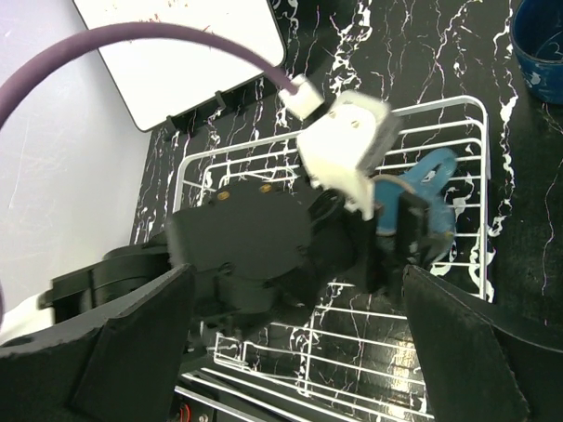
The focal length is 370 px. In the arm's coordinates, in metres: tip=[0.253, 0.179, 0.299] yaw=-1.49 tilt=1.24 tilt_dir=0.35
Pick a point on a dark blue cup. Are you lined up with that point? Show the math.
Dark blue cup: pixel (552, 30)
Spot straight below the gripper: (473, 305)
Gap right in the image ≈ 0.110 m
Gap up in the image ≈ 0.248 m
Image right, in the arm's axes = (cos(yaw), sin(yaw)) = (cos(-1.49), sin(-1.49)) = (0.081, -0.997)
Image up, in the arm's axes = (-sin(yaw), cos(yaw)) = (0.997, 0.081)
Move = gap right · image right + gap up · image up = 0.110 · (0.081, -0.997) + 0.248 · (0.997, 0.081) = (0.256, -0.090) m
Goal = tip + move = (0.253, 0.179) + (0.256, -0.090) = (0.509, 0.089) m
Distance to move = √(0.256² + (-0.090)²) = 0.271 m
Lined up (within 0.02 m)? 0.271 ≥ 0.02, so no
